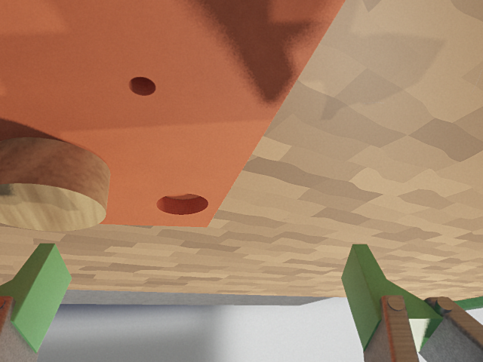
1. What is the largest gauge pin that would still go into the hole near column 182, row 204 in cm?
3
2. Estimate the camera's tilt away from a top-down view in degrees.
62
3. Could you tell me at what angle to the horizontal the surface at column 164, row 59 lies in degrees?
0
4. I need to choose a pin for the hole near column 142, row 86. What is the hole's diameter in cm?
1
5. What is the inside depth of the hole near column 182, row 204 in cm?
1
